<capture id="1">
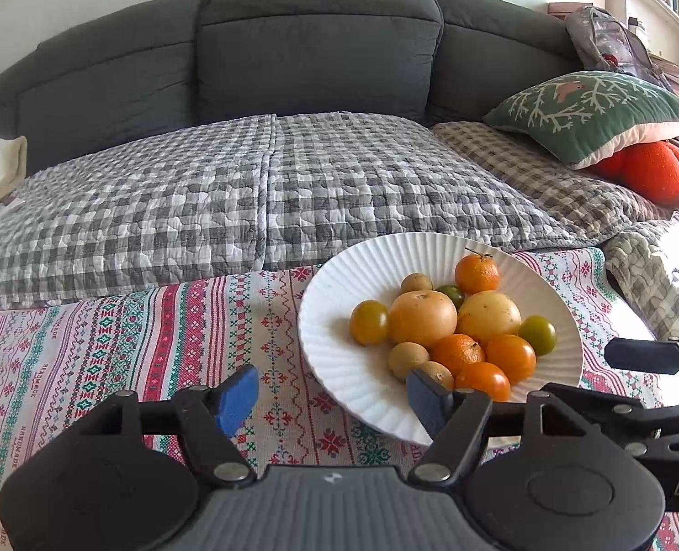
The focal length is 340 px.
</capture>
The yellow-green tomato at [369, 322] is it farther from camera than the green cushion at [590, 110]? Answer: No
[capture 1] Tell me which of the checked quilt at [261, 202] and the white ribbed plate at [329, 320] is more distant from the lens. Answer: The checked quilt
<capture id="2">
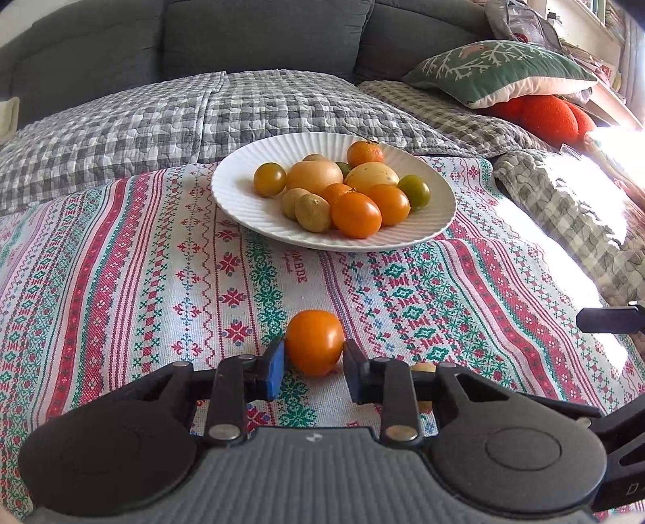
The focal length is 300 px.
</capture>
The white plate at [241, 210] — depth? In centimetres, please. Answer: About 21.1 centimetres
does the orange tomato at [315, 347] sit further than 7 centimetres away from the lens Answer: Yes
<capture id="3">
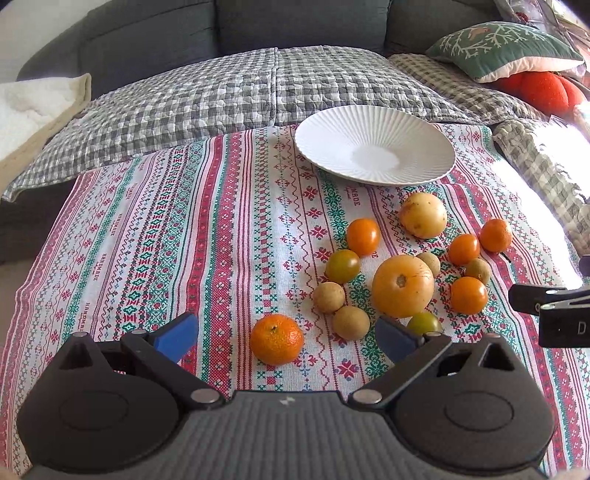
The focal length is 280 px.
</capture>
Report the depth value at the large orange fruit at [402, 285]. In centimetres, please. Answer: About 19.1 centimetres
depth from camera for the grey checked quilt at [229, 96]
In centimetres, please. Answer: About 41.7 centimetres
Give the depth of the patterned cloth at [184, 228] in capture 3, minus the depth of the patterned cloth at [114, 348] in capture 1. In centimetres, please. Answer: 5.5 centimetres
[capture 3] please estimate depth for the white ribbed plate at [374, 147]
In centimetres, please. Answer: About 36.1 centimetres
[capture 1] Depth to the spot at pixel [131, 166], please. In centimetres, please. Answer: About 48.5 centimetres
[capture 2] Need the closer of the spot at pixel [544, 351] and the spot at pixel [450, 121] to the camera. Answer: The spot at pixel [544, 351]
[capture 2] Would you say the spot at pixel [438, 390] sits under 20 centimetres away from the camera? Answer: Yes
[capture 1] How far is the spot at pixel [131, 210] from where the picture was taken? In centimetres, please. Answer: About 32.2 centimetres
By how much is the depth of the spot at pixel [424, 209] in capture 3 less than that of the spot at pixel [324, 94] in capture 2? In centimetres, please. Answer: 17.1 centimetres
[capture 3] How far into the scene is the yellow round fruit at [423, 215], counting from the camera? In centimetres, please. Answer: About 24.3 centimetres
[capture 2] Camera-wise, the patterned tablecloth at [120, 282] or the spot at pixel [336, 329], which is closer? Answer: The spot at pixel [336, 329]
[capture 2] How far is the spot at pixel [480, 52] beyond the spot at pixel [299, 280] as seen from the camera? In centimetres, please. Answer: About 19.8 centimetres
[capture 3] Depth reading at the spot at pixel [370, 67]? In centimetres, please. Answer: About 50.0 centimetres
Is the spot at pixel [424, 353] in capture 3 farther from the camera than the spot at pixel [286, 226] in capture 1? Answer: No
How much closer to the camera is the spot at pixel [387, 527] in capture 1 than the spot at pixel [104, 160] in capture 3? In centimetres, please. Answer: 38.9 centimetres
